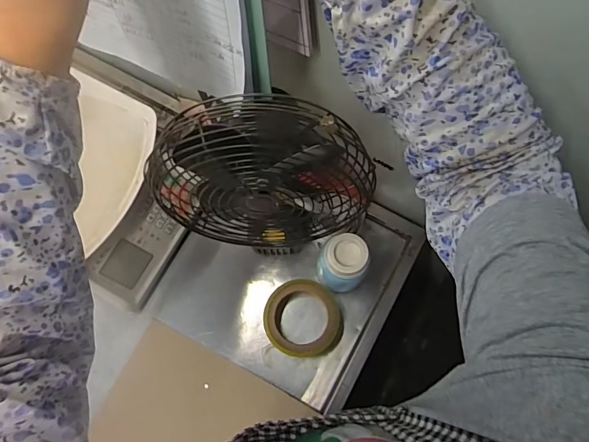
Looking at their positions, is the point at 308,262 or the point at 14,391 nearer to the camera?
the point at 14,391

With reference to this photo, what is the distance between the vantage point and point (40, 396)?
23.9cm

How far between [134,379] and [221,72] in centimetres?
49.6

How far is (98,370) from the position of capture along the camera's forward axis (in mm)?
618

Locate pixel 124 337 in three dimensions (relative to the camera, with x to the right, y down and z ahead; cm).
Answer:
(-26.0, 17.9, 63.7)

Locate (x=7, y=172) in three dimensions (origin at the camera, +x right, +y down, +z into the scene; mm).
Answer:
(-148, -25, 214)

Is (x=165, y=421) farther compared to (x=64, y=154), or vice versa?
(x=165, y=421)

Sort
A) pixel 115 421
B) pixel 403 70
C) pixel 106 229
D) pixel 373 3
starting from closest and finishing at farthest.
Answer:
pixel 373 3, pixel 403 70, pixel 106 229, pixel 115 421

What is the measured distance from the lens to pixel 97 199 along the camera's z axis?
569mm

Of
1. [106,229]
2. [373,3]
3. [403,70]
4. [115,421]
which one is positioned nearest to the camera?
[373,3]

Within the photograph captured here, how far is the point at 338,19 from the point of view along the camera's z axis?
230mm

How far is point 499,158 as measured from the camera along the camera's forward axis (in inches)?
11.42

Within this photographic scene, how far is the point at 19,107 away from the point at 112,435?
1.833 feet

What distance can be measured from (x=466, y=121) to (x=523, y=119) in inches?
1.54

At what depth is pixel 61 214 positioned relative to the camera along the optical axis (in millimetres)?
243

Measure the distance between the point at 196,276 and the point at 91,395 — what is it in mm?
225

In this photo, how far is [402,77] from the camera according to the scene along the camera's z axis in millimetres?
256

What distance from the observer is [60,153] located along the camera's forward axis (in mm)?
226

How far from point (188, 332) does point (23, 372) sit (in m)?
0.41

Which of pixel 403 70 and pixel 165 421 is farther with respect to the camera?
pixel 165 421

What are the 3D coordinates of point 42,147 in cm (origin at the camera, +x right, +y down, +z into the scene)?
(-13.1, -3.9, 21.7)

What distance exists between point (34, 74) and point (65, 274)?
0.12 m

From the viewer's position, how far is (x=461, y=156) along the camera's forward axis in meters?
0.29
